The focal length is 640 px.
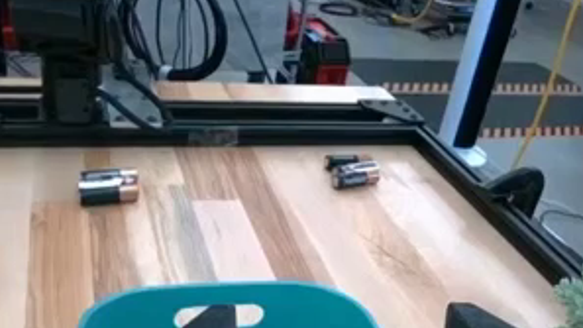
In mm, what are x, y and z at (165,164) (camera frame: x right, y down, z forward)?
(-119, 1, 604)

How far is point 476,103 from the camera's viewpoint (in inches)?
106.19

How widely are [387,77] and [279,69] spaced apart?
3.635ft

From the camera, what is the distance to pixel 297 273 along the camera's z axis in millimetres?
479

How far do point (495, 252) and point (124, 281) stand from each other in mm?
314

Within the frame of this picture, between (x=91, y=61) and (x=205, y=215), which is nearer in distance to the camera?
(x=205, y=215)

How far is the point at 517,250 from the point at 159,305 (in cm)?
35.6

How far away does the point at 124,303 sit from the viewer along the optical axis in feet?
1.01

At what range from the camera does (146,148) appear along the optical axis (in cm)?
62.7

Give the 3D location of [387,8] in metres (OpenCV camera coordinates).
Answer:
(0.700, -1.122, 4.815)

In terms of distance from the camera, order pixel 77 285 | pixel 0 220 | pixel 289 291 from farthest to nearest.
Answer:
pixel 0 220
pixel 77 285
pixel 289 291

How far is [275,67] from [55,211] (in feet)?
6.66

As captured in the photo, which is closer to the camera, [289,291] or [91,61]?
[289,291]

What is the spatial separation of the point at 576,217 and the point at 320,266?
2211 mm

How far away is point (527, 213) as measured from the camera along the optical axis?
0.62 m

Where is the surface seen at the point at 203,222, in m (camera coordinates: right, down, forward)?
(-0.073, 0.049, 0.525)

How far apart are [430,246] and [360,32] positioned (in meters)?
3.81

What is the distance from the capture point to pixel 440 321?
45.3cm

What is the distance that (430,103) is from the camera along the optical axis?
3.19m

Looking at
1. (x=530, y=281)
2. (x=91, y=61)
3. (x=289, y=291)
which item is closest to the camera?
(x=289, y=291)

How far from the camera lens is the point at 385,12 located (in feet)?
15.42

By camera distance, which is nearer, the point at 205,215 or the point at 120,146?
the point at 205,215

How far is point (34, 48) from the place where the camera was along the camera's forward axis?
566 millimetres
